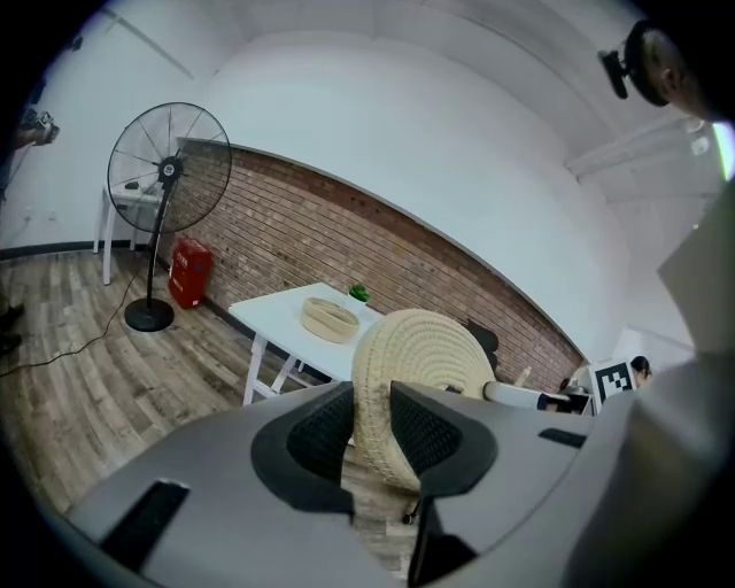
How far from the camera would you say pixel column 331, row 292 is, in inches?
I'd estimate 44.3 inches.
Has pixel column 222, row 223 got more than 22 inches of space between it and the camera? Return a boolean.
true
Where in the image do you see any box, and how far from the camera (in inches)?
column 329, row 318, 21.4 inches
